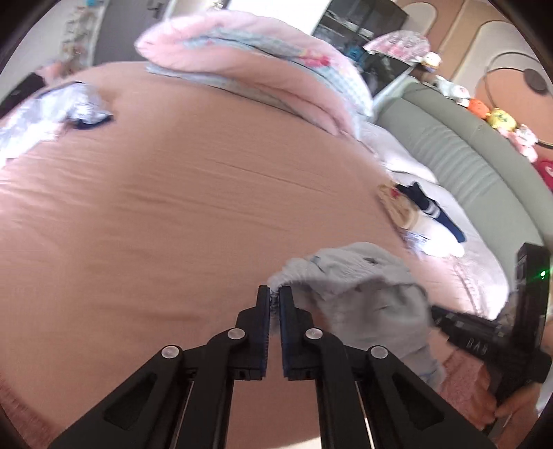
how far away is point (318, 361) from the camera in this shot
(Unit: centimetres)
roughly 6.8 centimetres
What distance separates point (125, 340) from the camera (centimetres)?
roughly 12.2 centimetres
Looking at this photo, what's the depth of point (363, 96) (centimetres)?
roughly 68.7 centimetres
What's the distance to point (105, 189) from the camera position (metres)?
roughly 0.201 metres
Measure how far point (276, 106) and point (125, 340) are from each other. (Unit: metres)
roughly 0.822 metres
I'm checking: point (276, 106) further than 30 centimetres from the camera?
yes
